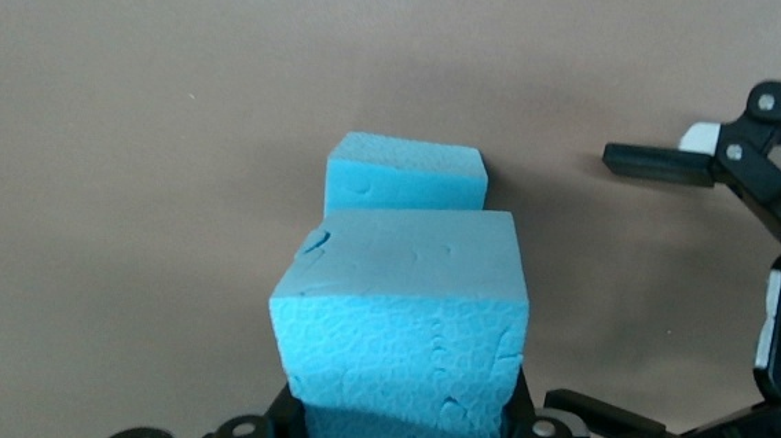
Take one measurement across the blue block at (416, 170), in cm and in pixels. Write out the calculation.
Actual size ≈ 6.0 cm
Endpoints: (326, 173), (484, 169)
Size in the image = √((484 - 326)² + (173 - 169)²) = 158 px
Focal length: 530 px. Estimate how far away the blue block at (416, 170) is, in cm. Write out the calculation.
Depth = focal length · actual size / size in the image = 530 · 6.0 / 158 = 20.1 cm
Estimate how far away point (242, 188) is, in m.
0.248
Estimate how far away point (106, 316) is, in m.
0.262
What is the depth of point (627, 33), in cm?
23.7
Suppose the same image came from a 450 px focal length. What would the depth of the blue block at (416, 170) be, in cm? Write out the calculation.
Depth = focal length · actual size / size in the image = 450 · 6.0 / 158 = 17.1 cm
